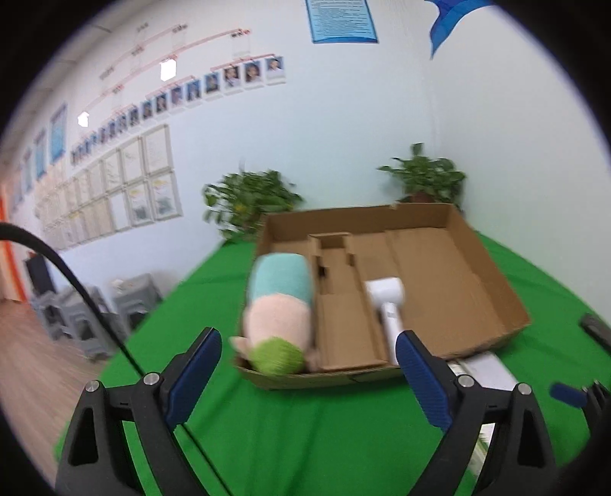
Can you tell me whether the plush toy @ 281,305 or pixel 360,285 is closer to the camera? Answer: plush toy @ 281,305
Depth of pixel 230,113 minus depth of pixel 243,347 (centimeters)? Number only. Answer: 83.4
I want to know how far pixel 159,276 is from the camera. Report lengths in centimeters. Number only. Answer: 154.9
